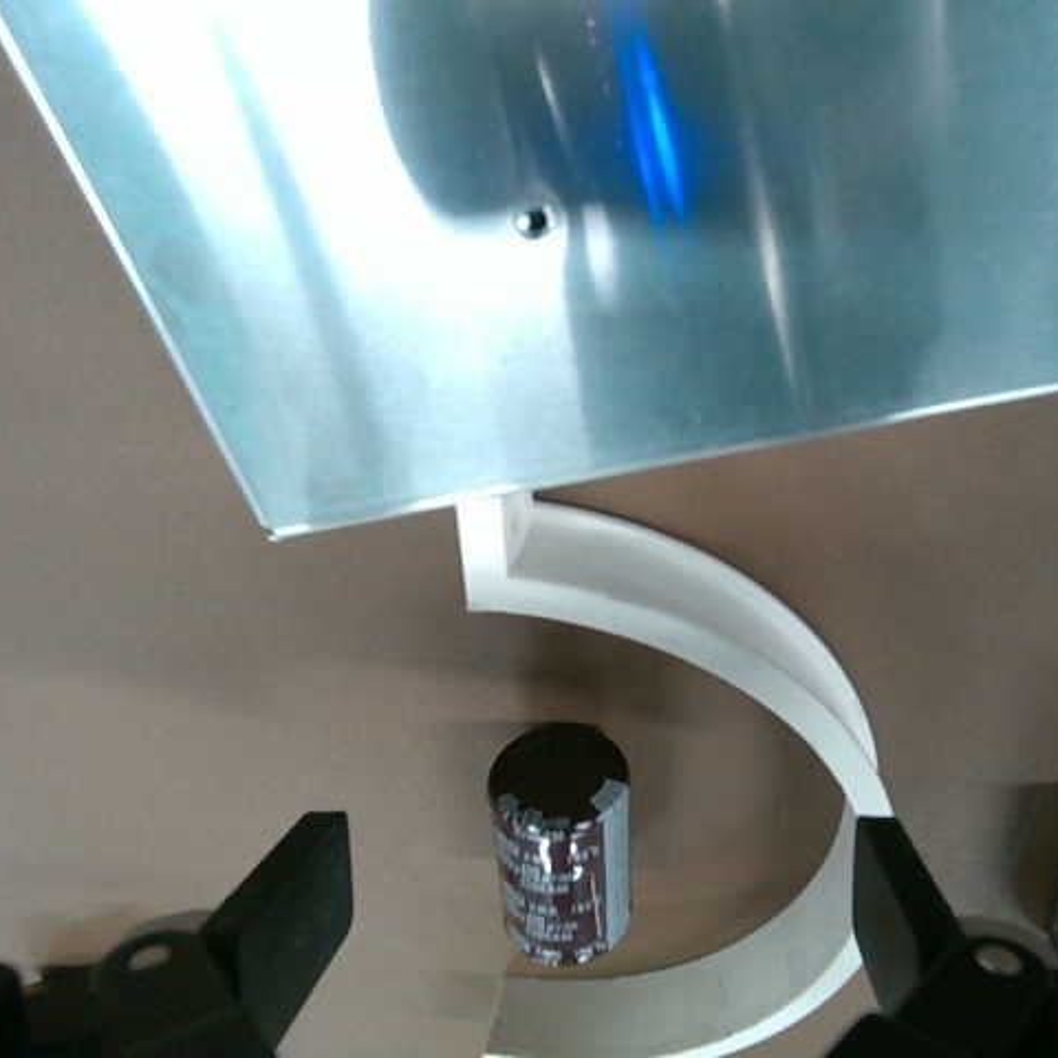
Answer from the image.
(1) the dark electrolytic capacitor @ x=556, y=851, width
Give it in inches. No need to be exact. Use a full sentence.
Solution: For the dark electrolytic capacitor @ x=556, y=851, the width is 1 in.
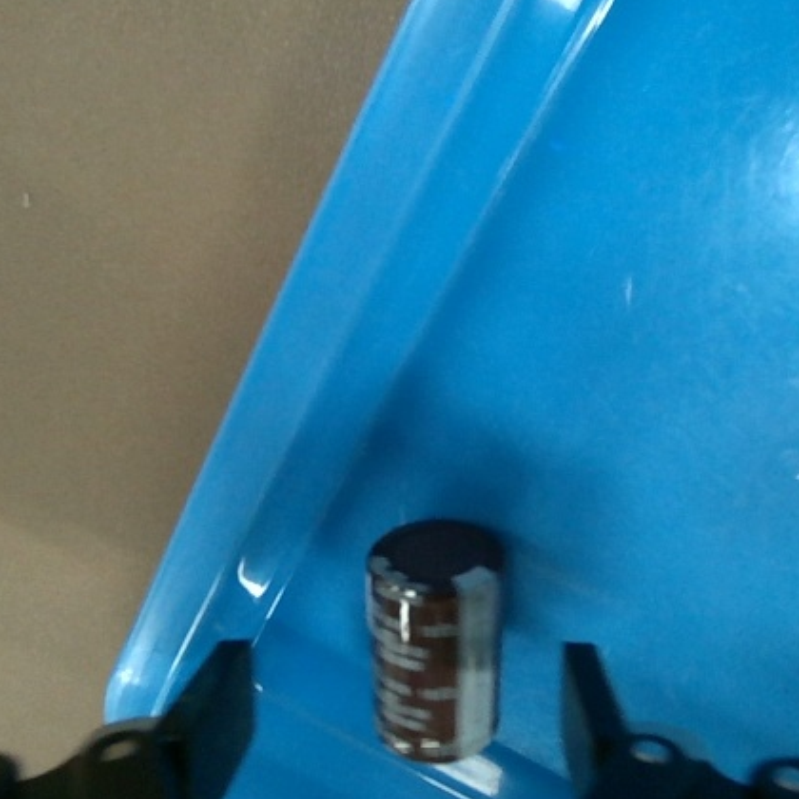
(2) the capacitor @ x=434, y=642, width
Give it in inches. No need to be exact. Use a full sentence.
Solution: For the capacitor @ x=434, y=642, the width is 1 in.
